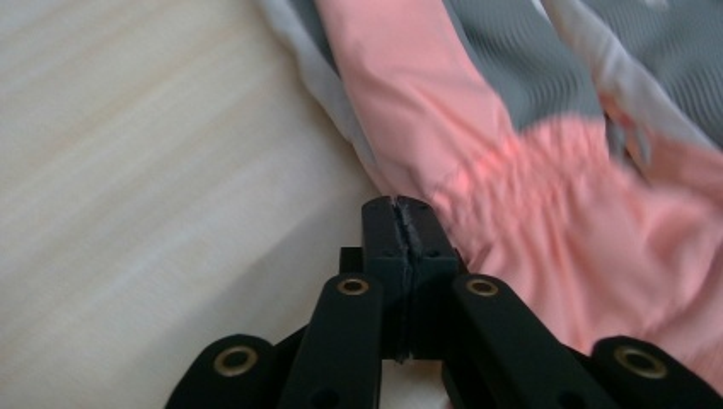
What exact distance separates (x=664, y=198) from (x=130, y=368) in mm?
186

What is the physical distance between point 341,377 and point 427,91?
94mm

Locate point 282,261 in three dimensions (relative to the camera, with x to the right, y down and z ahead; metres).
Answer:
(-0.028, 0.020, 0.131)

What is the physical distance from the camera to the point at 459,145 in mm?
117

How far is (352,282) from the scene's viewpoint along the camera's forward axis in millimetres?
75

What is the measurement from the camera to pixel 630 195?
5.01 inches

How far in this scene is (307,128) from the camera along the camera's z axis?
14.7 cm

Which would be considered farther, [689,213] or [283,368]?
[689,213]

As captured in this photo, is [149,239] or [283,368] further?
[149,239]

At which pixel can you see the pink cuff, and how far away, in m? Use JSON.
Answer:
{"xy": [546, 222], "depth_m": 0.121}

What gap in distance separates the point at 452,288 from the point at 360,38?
88mm

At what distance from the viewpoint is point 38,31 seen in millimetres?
148

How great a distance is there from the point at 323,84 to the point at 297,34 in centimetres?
2.5

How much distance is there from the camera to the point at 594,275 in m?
0.11

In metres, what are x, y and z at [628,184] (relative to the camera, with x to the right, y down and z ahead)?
(0.094, -0.007, 0.130)

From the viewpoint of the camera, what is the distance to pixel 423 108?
0.12 metres

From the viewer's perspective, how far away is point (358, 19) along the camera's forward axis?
12.4 centimetres

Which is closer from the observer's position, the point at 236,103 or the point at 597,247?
the point at 597,247
